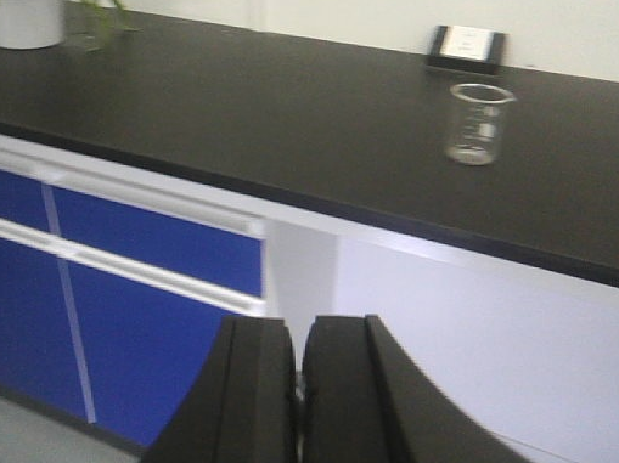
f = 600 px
**Estimate how far from the lens the bench near [274, 111] is. I need it in meters. Digits only.**
0.988

**From where the camera sits, does point [96, 325] lie nearer than point [487, 123]?**
No

**If you measured straight from point [487, 123] to point [471, 291] with a ruler, what would you get (meters)? Digits only.**
0.478

**What's the distance to point [434, 404] from the camera position (meters)? Digits only.**
0.087

**What is the depth value of point [269, 176] (meters)? Digits only.**
0.787

**Find the distance between point [356, 306] and the camera. I need it in meters. Digits only.**
1.313

**Please determine how far apart point [269, 176] and the bench near [274, 111] are. I need it in meters. Digits only.**
0.238

